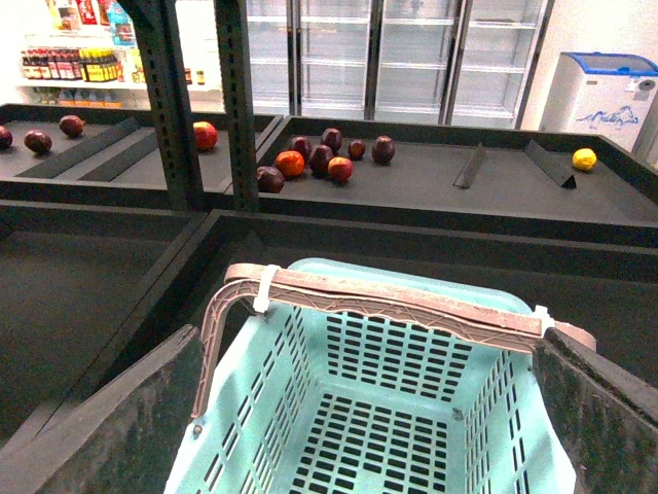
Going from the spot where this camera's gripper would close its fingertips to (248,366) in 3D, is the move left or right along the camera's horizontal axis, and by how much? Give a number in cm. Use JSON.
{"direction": "left", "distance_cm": 8.5}

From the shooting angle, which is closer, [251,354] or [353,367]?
[251,354]

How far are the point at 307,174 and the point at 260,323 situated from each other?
3.133ft

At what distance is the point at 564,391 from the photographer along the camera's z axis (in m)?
0.087

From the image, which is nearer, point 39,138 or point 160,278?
point 160,278

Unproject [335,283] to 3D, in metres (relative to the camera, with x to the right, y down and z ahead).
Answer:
(0.005, 0.023, 0.291)

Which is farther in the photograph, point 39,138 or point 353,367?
point 39,138

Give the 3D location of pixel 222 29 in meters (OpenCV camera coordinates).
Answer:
(-0.184, -0.386, 0.708)

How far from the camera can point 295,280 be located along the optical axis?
30.3 centimetres

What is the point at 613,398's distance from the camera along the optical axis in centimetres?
7.5

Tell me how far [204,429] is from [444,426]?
341mm

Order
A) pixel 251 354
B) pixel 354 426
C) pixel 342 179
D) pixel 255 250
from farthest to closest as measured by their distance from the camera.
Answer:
1. pixel 342 179
2. pixel 255 250
3. pixel 354 426
4. pixel 251 354

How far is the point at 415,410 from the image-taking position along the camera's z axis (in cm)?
55.2

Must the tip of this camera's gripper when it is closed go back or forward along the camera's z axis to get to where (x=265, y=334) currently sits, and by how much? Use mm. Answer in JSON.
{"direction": "forward", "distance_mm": 322}

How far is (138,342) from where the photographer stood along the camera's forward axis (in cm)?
58.9

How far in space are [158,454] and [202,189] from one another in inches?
36.76

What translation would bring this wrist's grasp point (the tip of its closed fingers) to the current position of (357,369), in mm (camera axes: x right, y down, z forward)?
(31, 141, 463)

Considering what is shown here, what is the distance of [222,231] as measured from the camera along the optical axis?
34.72 inches

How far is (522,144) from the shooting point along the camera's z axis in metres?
1.546

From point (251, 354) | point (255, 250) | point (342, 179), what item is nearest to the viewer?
point (251, 354)

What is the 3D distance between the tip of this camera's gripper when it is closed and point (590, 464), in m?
0.053

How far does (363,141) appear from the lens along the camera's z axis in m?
1.593

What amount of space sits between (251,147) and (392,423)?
577 mm

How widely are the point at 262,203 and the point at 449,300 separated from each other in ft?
2.470

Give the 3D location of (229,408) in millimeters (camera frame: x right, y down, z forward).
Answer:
(-86, 137, 358)

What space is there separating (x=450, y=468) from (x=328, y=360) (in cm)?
20.0

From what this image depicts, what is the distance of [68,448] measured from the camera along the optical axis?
2.39 inches
